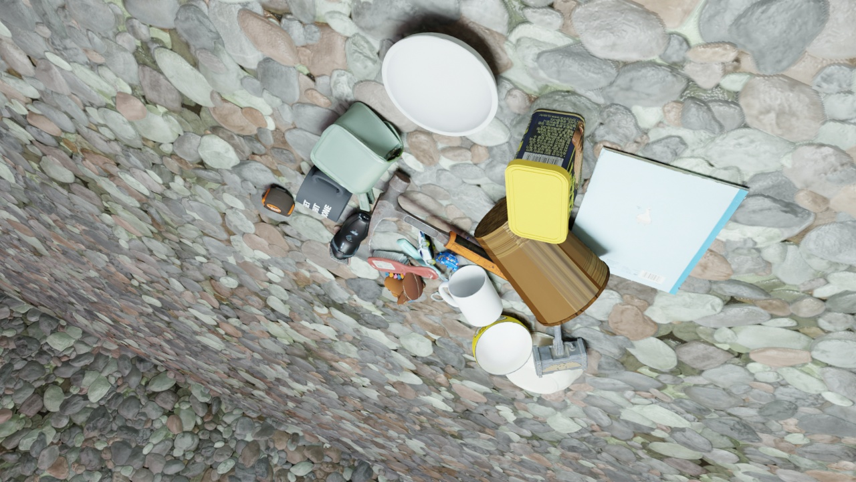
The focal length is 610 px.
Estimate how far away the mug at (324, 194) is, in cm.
101.7
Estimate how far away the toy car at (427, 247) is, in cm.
107.0
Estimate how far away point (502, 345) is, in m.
1.169
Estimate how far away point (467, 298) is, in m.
1.088
